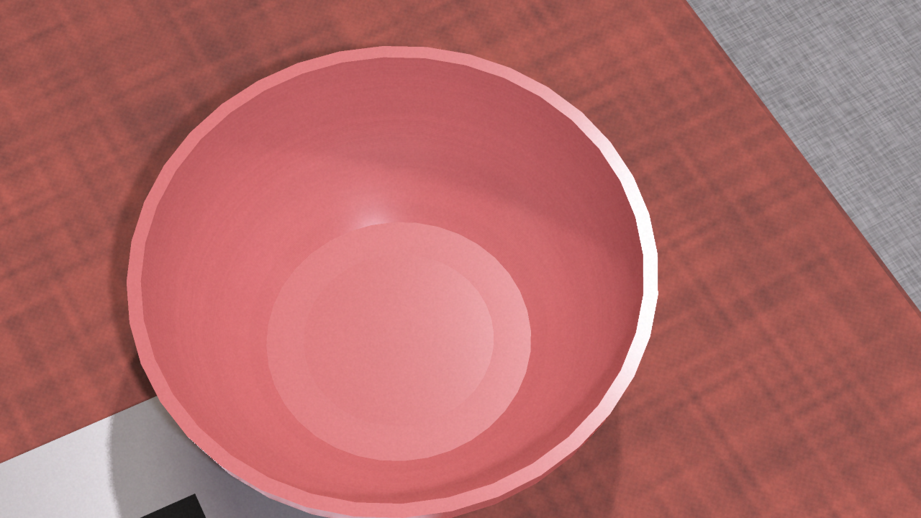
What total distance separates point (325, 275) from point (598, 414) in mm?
85

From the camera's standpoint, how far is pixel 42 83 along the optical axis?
0.51 meters

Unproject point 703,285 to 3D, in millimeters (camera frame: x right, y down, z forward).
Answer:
(56, 6, 485)

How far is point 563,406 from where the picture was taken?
45.2cm

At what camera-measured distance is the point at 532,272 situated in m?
0.48

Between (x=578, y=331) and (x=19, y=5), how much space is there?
16.9 cm

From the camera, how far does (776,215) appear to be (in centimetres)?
49.3

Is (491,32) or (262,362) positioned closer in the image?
(262,362)

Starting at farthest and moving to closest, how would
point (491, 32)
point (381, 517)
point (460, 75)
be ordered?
point (491, 32) → point (460, 75) → point (381, 517)

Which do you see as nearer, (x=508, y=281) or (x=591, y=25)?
(x=508, y=281)

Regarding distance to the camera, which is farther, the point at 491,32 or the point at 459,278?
the point at 491,32

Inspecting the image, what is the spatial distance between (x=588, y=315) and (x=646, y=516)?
0.151ft

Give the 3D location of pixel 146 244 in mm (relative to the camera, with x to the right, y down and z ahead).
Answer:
(-67, -3, 446)

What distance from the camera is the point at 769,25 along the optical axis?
4.268 feet

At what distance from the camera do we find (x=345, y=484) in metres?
0.45

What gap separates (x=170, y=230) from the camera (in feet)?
1.50

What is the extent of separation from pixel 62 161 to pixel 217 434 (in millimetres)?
98

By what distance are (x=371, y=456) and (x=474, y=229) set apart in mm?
60

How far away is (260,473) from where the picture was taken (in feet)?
1.38

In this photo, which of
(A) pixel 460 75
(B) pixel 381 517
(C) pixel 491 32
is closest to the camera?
(B) pixel 381 517

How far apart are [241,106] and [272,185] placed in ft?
0.08

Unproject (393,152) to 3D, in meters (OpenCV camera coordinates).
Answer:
(-0.015, -0.024, 0.482)

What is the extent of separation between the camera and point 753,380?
473 millimetres
